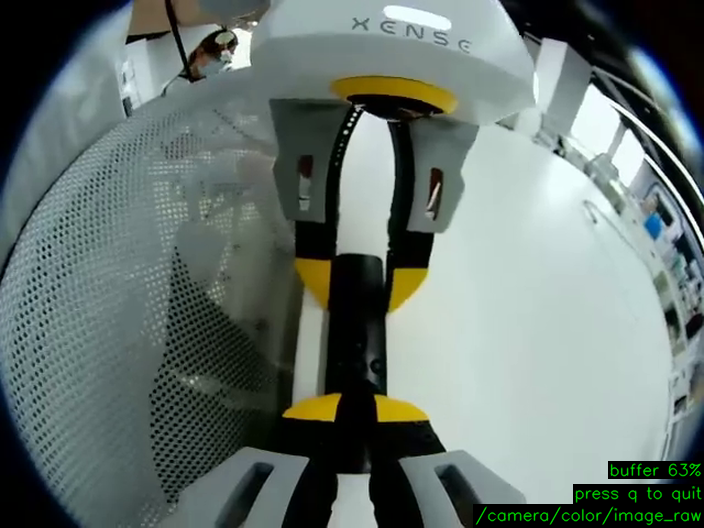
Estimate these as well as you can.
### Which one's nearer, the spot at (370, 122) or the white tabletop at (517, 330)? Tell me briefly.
Should be the white tabletop at (517, 330).

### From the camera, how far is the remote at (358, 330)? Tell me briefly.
Depth: 14 cm.

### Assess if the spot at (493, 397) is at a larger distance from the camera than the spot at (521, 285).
No.

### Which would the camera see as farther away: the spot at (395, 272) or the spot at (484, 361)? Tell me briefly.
The more distant is the spot at (484, 361).

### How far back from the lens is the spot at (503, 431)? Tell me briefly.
Looks like 12 cm.

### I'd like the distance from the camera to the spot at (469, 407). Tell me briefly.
14 cm, roughly.

